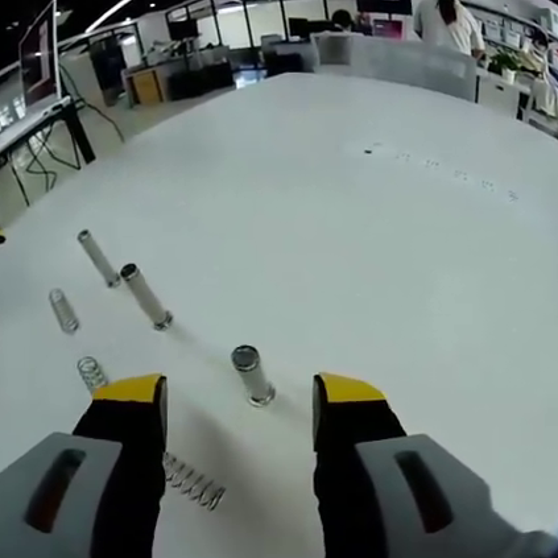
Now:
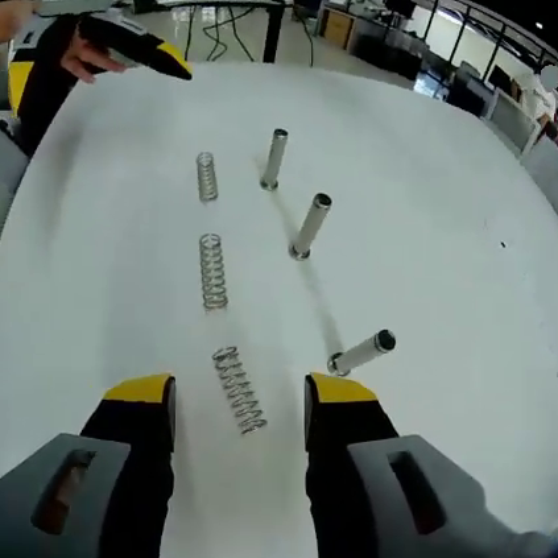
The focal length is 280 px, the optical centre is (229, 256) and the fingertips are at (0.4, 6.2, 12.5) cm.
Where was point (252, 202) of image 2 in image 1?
[108, 305]
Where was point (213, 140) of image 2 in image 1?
[56, 274]
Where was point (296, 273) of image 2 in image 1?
[169, 341]
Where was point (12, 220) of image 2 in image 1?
out of view
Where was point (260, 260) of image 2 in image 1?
[133, 351]
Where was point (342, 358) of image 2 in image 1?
[247, 386]
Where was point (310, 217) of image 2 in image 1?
[133, 291]
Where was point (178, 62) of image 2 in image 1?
out of view
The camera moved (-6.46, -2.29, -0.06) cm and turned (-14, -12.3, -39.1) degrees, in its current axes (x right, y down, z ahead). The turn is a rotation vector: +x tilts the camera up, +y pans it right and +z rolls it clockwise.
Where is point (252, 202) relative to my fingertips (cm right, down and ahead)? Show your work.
Match in image 1: (108, 305)
Lens distortion: too large to triangulate
Depth by eye: about 23.7 cm
Right of the camera = (x - centre x) * depth / focal length = (252 - 229) * 23.7 / 280 = 1.9 cm
Down from the camera = (y - centre y) * depth / focal length = (202 - 256) * 23.7 / 280 = -4.6 cm
Offset = (right, down, depth) - fingertips = (1.9, -4.6, 23.7) - (0.4, 6.2, 12.5) = (1.5, -10.8, 11.2) cm
Between the fingers? no
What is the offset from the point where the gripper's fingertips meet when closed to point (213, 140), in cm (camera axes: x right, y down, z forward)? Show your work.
Match in image 1: (56, 274)
Lens distortion: too large to triangulate
Depth by eye: about 28.6 cm
Right of the camera: about -1.8 cm
Down from the camera: about -12.6 cm
Offset = (right, down, depth) - fingertips = (-1.8, -12.6, 28.6) - (0.4, 6.2, 12.5) = (-2.2, -18.8, 16.1) cm
Between the fingers? no
